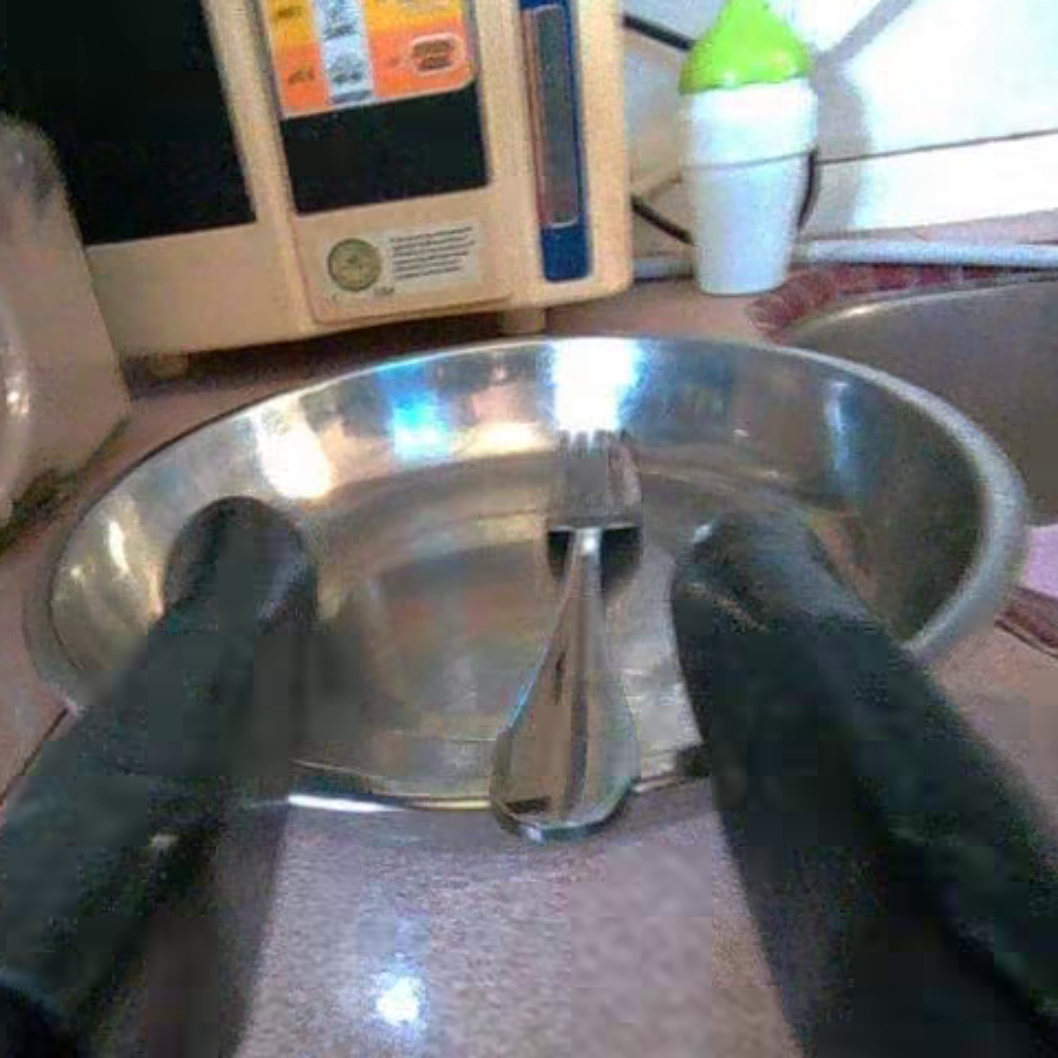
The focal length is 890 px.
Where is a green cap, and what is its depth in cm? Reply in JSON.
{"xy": [750, 45], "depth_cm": 33.3}
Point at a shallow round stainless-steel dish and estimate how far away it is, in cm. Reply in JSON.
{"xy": [408, 463], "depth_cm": 22.9}
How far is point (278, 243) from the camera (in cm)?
31.9
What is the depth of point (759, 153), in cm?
34.2
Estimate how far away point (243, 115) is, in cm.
30.0
